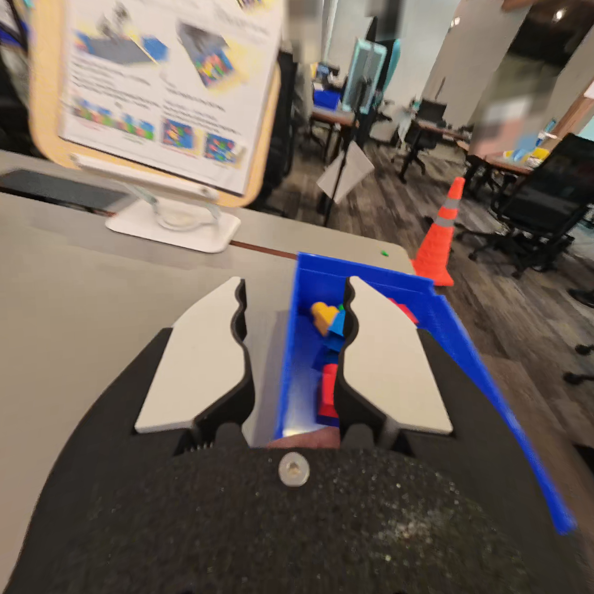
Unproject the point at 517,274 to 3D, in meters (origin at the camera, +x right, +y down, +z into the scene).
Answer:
(1.991, -0.206, 2.254)

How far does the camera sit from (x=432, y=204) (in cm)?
337.4

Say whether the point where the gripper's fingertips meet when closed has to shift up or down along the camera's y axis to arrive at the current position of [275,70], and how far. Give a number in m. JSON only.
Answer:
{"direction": "up", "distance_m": 0.321}

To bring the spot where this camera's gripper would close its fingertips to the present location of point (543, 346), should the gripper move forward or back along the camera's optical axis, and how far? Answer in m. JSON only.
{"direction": "forward", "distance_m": 1.491}

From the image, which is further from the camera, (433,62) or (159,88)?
(433,62)

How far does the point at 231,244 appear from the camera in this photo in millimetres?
524

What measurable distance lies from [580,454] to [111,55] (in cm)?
201.7

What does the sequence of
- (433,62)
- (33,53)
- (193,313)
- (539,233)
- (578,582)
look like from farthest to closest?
(433,62) > (539,233) > (578,582) > (33,53) > (193,313)

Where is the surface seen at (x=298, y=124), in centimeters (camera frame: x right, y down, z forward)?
(0.7, -106.2, 153.5)

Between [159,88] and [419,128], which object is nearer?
[159,88]

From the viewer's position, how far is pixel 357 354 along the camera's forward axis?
0.080 m

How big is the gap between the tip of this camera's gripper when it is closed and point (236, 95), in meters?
0.375

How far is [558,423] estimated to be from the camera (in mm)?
1221

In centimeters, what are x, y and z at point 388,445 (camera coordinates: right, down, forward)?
(2.4, 3.9, 6.5)

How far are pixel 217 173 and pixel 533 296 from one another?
2708 mm

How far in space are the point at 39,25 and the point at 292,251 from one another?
48.5 centimetres

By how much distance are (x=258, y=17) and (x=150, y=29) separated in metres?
0.151

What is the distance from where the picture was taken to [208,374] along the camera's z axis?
73mm

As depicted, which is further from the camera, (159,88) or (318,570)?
(159,88)

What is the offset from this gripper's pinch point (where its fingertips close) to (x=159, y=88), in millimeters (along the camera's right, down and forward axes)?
(-199, -293, 217)

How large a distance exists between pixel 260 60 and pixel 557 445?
1.783 meters

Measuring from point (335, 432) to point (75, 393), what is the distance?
278mm

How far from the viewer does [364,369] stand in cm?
7.5

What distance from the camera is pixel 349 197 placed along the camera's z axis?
9.726 ft

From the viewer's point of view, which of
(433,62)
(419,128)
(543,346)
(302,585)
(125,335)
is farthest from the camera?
(433,62)

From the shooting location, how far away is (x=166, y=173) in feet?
1.280

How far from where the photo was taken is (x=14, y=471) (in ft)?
0.700
